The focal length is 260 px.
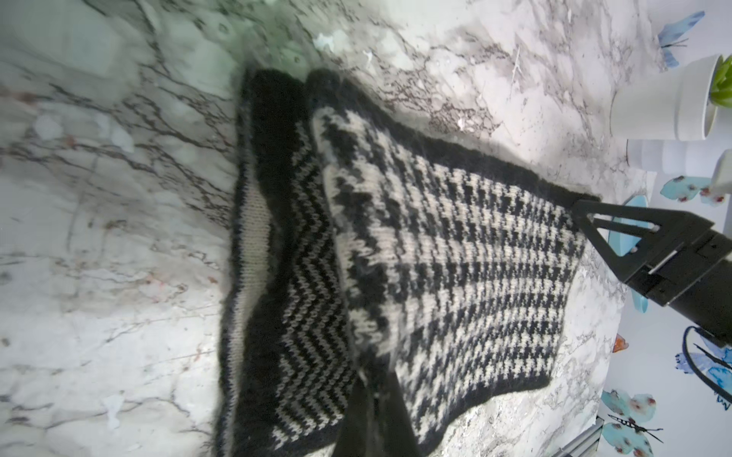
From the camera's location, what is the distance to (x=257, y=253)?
13.5cm

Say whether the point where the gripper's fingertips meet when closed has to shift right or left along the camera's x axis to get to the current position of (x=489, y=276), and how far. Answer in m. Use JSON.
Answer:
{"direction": "right", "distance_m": 0.101}

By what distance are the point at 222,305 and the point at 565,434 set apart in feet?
2.162

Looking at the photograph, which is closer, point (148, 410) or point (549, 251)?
point (148, 410)

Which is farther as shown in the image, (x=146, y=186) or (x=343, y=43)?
(x=343, y=43)

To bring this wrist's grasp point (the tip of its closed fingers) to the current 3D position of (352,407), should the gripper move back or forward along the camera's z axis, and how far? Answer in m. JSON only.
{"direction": "back", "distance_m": 0.024}

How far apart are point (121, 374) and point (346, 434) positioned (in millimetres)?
117

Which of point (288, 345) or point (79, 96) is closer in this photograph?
point (79, 96)

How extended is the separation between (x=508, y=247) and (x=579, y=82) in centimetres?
23.5

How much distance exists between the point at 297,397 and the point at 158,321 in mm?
82

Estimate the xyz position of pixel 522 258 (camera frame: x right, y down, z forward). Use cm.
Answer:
(14.6, 2.4, 24.6)

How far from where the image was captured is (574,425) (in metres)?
0.509

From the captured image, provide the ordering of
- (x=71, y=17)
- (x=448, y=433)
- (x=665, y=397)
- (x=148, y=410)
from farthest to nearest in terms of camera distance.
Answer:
(x=665, y=397)
(x=448, y=433)
(x=148, y=410)
(x=71, y=17)

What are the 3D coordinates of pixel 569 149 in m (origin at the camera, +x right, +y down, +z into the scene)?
(0.248, -0.097, 0.318)

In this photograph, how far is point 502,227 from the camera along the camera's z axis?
22.0 centimetres

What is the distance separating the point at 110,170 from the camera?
0.335 feet

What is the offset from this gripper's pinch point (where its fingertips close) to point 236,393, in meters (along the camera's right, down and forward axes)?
(-0.071, 0.031, 0.043)

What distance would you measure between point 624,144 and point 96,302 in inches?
25.43

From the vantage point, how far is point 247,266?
0.439ft

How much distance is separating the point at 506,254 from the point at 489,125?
10.9 cm

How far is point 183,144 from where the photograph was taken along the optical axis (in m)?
0.113

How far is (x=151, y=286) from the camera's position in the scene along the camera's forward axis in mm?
115

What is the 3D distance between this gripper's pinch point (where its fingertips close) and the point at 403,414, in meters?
0.028

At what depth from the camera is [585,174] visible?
1.164ft

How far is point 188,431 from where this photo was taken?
5.19 inches

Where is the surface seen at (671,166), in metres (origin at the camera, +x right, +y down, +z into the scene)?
(0.462, -0.095, 0.392)

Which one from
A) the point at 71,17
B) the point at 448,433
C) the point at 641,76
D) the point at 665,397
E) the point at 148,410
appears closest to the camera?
the point at 71,17
